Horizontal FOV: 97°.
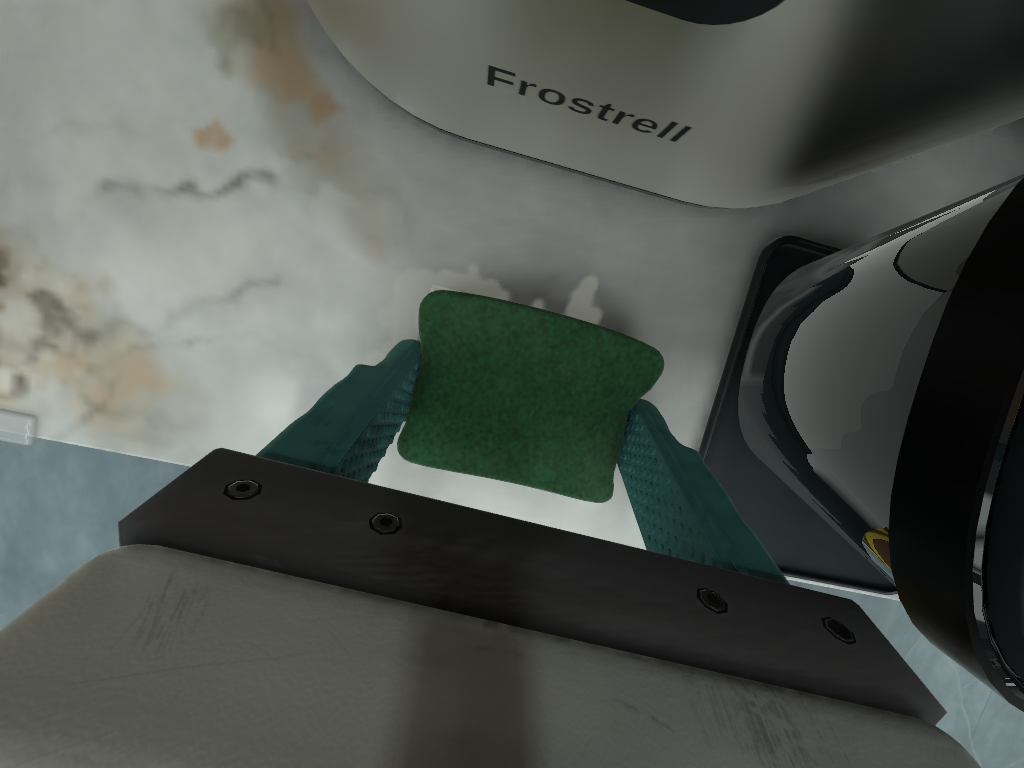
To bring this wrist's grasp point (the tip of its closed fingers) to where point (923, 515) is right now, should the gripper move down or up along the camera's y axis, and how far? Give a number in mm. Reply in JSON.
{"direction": "down", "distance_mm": 23}

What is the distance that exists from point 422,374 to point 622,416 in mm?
76

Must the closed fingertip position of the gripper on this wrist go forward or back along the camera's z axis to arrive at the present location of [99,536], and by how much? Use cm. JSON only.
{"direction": "forward", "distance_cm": 85.0}

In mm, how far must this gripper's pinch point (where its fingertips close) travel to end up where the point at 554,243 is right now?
65

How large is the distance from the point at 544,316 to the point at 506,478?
0.061 m

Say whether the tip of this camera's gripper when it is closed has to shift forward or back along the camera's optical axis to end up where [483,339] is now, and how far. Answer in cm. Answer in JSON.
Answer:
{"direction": "back", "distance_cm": 2.4}

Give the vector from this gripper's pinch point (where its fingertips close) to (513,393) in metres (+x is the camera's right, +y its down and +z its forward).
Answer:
(-0.004, -0.002, -0.020)

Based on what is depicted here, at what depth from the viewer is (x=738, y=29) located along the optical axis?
8.4cm

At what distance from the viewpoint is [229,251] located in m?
0.180

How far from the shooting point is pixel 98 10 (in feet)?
0.537

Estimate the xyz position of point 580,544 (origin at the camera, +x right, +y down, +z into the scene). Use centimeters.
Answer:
(1.1, 2.6, 7.3)

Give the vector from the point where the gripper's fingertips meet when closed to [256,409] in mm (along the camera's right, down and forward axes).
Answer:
(-111, 5, 5)

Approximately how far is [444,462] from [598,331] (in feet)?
0.242

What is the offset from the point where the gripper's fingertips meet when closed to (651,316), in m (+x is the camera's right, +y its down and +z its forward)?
(0.056, -0.035, 0.013)

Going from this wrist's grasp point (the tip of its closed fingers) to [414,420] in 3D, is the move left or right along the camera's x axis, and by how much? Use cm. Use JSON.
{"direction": "left", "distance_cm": 4.0}

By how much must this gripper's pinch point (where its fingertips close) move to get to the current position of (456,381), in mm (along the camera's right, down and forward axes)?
(-24, -6, -22)

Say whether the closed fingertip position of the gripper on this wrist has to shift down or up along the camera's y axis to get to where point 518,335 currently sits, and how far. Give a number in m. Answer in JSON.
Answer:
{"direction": "up", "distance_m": 0.023}

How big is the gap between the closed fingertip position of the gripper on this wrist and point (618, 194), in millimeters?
93

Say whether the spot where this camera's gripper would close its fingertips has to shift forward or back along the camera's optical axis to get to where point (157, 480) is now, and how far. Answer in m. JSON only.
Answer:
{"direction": "forward", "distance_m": 0.841}

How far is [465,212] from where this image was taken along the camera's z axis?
18.5cm
